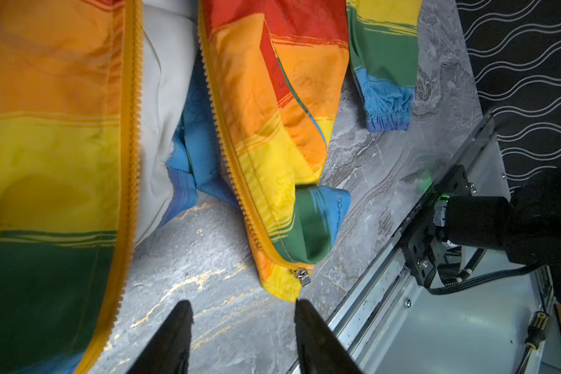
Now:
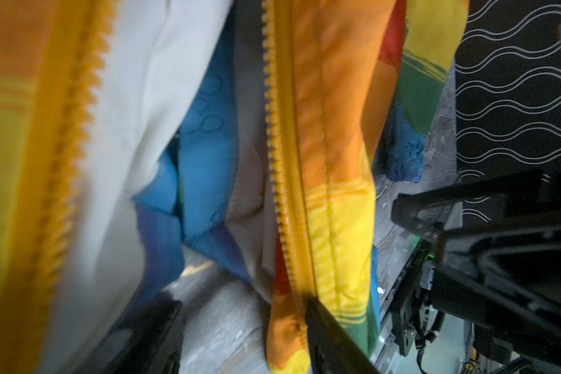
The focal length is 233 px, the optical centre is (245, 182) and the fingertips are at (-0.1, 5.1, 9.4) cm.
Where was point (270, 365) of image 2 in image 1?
[260, 277]
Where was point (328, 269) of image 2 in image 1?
[260, 194]
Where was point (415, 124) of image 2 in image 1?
[397, 78]
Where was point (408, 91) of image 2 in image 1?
[381, 52]
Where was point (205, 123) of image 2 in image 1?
[197, 117]
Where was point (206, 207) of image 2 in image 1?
[205, 166]
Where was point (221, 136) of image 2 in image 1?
[206, 123]
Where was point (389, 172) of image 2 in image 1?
[368, 125]
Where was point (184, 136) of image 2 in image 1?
[186, 127]
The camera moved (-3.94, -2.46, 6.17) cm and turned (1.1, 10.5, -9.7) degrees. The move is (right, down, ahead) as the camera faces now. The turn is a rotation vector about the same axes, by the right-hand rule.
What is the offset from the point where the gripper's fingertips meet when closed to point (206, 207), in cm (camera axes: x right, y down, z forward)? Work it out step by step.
Same point in image 1: (205, 166)
Lens distortion: small, but non-square pixels can throw off triangulation
Depth ≈ 9.5 cm
Right of the camera = (x − centre x) × depth ÷ focal length = (206 − 245) × 9.5 ÷ 233 = -1.6 cm
Down from the camera = (y − centre y) × depth ÷ focal length = (207 − 182) × 9.5 ÷ 233 = 1.0 cm
Offset = (right, down, depth) − fingertips = (-1.6, 1.0, 9.5) − (-0.1, 5.1, 9.4) = (-1.5, -4.1, 0.1) cm
Between the fingers? no
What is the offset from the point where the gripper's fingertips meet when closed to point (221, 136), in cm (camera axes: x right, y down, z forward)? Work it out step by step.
Same point in image 1: (206, 123)
Lens distortion: small
With the camera's turn undone = (206, 123) rotated by (-1.1, -10.5, 9.7) degrees = (172, 116)
Parallax in x = 172 − 221 = -49 px
Pixels from centre = 172 − 245 = -73 px
Depth = (focal length × move right − pixels from centre × move ahead) ÷ parallax = (233 × (-3.94) − (-73) × 6.17) ÷ (-49) = (-918.02 − (-450.41)) ÷ (-49) = -467.61 ÷ (-49) = 9.5 cm
Right of the camera = (x − centre x) × depth ÷ focal length = (221 − 245) × 9.5 ÷ 233 = -1.0 cm
Down from the camera = (y − centre y) × depth ÷ focal length = (136 − 182) × 9.5 ÷ 233 = -1.9 cm
Offset = (right, down, depth) − fingertips = (-1.0, -1.9, 9.5) − (-0.1, 5.1, 9.4) = (-0.9, -7.0, 0.1) cm
Between the fingers? no
